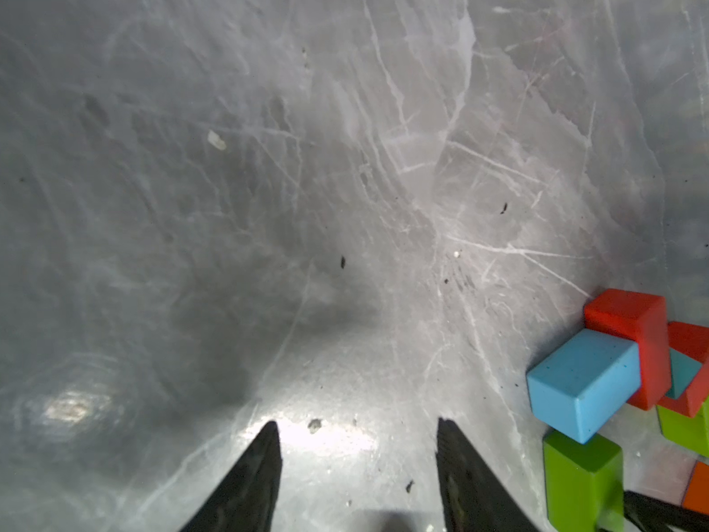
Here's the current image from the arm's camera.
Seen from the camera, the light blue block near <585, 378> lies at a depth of 15.6 centimeters.
